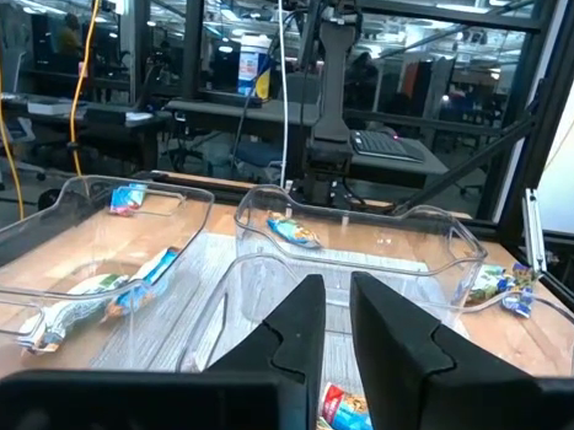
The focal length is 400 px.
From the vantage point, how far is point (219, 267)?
0.52 m

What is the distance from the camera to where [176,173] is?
0.92m

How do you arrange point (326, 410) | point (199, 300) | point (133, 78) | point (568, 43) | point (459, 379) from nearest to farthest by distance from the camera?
point (459, 379)
point (326, 410)
point (199, 300)
point (568, 43)
point (133, 78)

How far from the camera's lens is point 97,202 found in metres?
0.65

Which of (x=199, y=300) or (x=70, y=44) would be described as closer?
(x=199, y=300)

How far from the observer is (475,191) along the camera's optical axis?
0.86 meters

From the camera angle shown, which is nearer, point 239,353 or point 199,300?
point 239,353

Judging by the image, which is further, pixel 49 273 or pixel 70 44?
pixel 70 44

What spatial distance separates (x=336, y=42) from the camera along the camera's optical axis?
74.2cm

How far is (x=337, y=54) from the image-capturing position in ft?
2.43

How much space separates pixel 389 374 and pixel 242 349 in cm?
2.7

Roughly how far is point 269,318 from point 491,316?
491 mm

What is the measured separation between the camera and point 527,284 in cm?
54.3

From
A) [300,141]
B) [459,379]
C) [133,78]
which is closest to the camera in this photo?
[459,379]

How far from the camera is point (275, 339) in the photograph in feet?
0.22

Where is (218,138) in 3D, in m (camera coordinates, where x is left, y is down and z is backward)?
(0.240, -0.268, -1.395)

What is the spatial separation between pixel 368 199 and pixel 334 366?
57.3 cm

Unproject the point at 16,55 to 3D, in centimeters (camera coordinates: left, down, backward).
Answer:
(222.6, -131.0, -326.3)

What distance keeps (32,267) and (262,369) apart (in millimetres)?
509

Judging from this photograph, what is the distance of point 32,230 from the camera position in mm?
513

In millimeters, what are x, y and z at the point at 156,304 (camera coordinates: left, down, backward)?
(141, 96, -428)

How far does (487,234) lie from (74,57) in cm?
378.9
